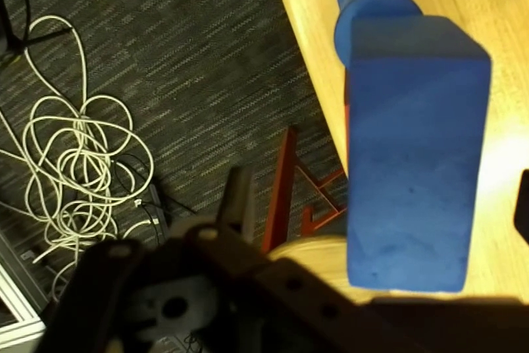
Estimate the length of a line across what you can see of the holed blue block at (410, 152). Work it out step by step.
Real span ~ 3.6 cm
Edges: (349, 152), (480, 154)
Apparent span = sqrt((480 - 349)**2 + (154 - 152)**2) = 131 px
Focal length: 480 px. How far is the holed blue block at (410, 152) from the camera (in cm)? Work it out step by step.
Distance from the camera = focal length * real span / apparent span = 480 * 3.6 / 131 = 13.2 cm
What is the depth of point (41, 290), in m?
1.630
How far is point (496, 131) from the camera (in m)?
0.415
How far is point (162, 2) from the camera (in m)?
1.370
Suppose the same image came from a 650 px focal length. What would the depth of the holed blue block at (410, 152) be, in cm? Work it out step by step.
Distance from the camera = focal length * real span / apparent span = 650 * 3.6 / 131 = 17.9 cm
